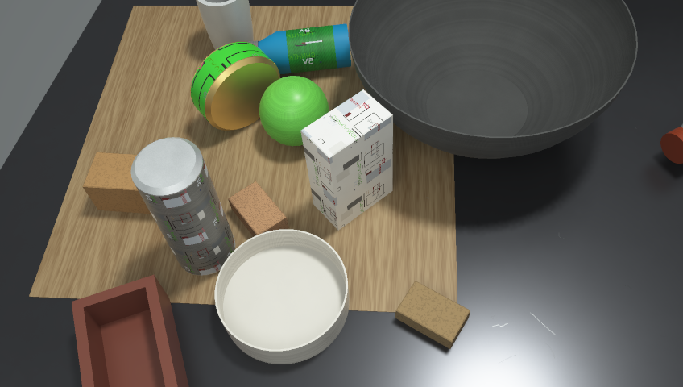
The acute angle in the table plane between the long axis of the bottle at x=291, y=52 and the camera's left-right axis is 5 deg.
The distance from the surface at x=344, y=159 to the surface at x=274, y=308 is 14.0cm.
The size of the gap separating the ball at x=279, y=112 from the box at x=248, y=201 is 4.6cm.
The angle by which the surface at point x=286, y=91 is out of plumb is 81 deg.
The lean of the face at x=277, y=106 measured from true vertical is 53 deg.
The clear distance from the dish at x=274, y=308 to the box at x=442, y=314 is 3.9cm.
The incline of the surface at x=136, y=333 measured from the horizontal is 0 deg.
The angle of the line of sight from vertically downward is 34 deg.
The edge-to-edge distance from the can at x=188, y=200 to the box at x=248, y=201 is 1.4cm.
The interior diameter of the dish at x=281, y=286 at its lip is 10.6cm.
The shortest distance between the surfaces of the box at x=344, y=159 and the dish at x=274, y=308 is 2.8cm.
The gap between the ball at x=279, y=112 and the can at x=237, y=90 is 0.5cm.
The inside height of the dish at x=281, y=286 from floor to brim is 2.5cm.
